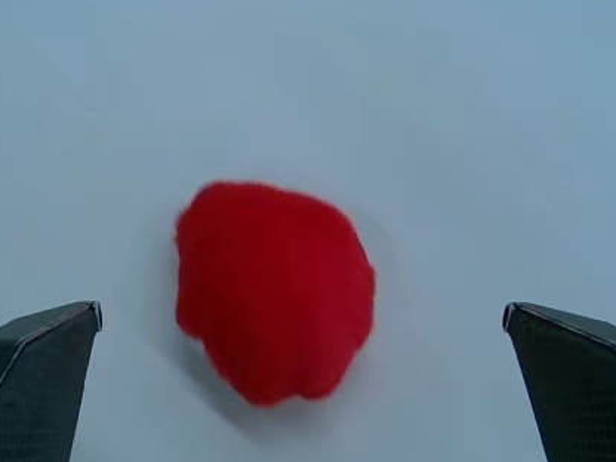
Depth comparison of point (604, 360) and point (298, 295): the farther is point (298, 295).
In camera coordinates, point (256, 439) has a depth of 16 centimetres.
Of point (265, 219) and point (14, 446), the lower depth value goes to point (14, 446).
The camera sees point (276, 246) at a depth of 16 centimetres.
